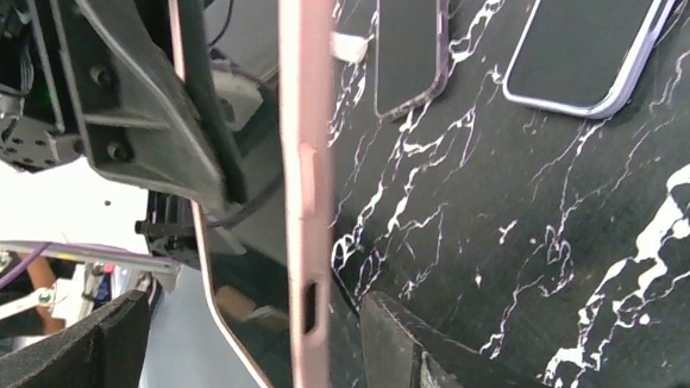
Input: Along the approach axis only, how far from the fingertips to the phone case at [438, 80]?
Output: ~9.7 inches
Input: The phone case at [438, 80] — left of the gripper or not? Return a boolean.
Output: False
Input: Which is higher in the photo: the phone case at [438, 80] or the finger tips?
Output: The phone case at [438, 80]
